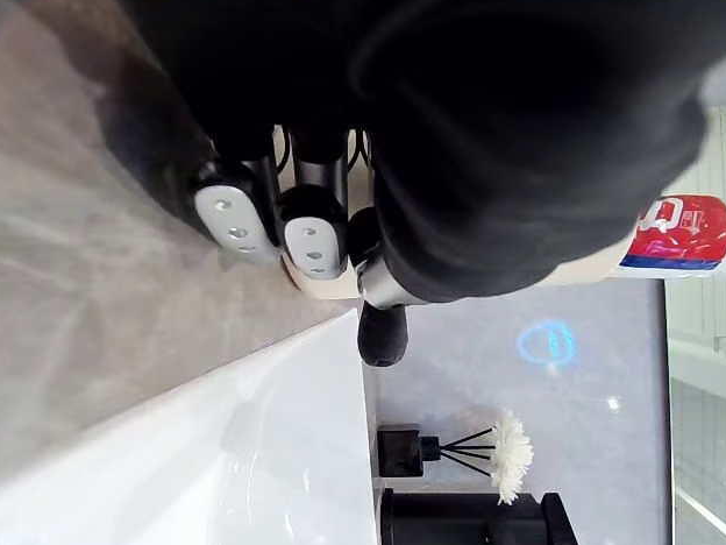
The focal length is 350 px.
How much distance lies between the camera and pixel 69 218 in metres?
0.078

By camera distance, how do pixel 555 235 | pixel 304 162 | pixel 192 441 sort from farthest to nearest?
pixel 192 441 > pixel 304 162 > pixel 555 235

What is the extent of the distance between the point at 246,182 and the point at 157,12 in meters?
0.042

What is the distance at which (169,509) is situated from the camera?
6.12 inches

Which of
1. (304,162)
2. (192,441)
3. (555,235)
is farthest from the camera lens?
(192,441)

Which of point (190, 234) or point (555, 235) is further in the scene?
point (190, 234)

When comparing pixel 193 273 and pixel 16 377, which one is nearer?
pixel 16 377

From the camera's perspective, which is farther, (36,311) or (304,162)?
(304,162)

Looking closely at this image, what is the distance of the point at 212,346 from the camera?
0.127 metres

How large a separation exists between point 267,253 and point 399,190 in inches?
2.72

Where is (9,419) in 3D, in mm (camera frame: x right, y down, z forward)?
(-68, 28, 70)

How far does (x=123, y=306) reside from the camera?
90mm

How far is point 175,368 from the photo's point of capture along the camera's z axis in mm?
112

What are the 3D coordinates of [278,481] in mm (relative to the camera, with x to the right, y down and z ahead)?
(-65, 162, 274)

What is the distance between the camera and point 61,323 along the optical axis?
77mm

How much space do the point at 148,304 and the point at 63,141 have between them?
0.042 m

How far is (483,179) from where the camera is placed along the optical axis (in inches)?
2.20

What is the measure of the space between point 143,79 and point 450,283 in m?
0.090

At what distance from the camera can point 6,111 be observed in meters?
0.066

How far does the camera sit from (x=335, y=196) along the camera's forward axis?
0.350 ft

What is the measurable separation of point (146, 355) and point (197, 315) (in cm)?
2.2

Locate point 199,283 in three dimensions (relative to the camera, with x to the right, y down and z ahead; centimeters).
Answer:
(-5.2, 0.4, 11.6)

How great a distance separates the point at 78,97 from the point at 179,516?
172 mm
